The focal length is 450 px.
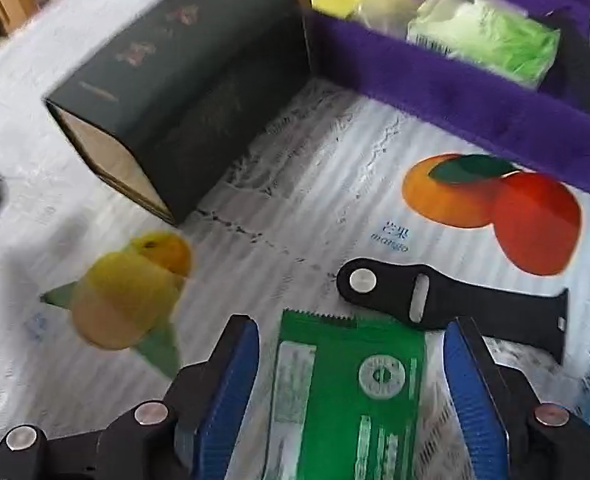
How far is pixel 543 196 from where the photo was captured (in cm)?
18.4

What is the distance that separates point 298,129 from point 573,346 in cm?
16.4

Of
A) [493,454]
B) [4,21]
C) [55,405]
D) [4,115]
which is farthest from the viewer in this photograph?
[4,21]

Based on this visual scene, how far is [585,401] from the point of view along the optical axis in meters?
0.137

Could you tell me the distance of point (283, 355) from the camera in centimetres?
16.8

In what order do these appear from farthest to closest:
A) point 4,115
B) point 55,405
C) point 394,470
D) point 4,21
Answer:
point 4,21, point 4,115, point 55,405, point 394,470

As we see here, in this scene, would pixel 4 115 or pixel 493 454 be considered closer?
pixel 493 454

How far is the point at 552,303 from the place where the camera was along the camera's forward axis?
159 mm

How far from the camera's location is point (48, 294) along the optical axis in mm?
199

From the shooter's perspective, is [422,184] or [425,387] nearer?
[425,387]

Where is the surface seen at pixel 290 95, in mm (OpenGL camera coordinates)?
(-3, 76, -231)

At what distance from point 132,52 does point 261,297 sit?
122 mm

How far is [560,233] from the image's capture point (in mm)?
173

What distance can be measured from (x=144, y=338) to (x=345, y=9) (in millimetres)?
200

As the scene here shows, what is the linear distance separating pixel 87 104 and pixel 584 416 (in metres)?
0.230

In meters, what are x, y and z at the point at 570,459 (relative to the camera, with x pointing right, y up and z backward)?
(0.045, -0.038, -0.060)

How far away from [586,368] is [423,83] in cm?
14.8

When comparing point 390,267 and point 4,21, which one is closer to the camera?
point 390,267

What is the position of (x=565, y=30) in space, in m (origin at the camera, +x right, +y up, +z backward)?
(0.161, 0.126, -0.217)

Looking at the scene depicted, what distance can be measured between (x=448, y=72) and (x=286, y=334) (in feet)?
0.443

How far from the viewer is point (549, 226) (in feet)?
0.578

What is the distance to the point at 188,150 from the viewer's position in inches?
7.34

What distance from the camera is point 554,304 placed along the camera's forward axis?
0.521 feet
